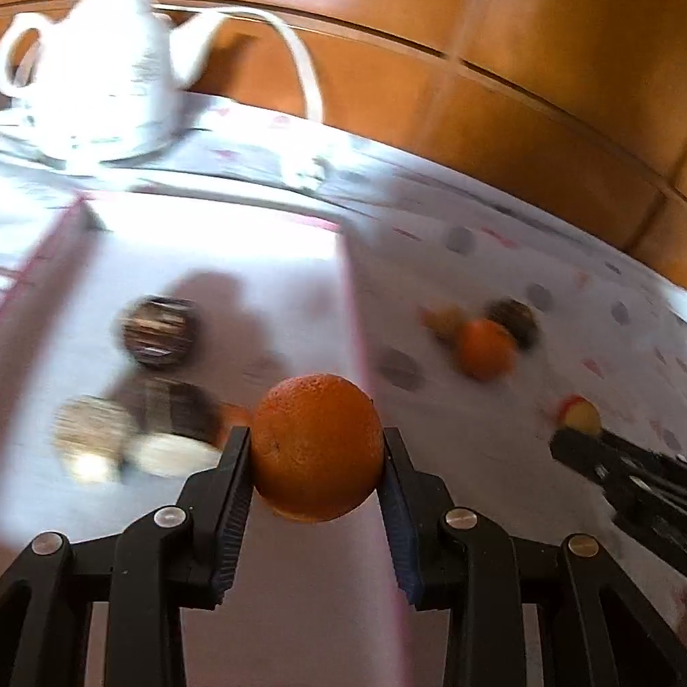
Which is further into the scene, the white kettle or the large orange at (318, 444)?
The white kettle.
Find the true width of the large orange at (318, 444). Give it in centimetres.
3.4 centimetres.
